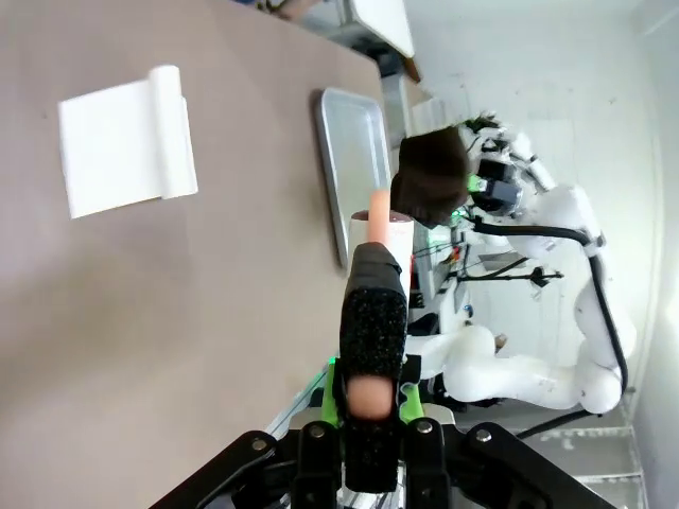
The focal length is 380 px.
[INFO] distance camera to the point at (520,453): 9 cm
[INFO] 3D dist the point at (628,461) to the point at (651,369): 92 cm
[INFO] the point at (590,100) distance from viewpoint: 277 cm
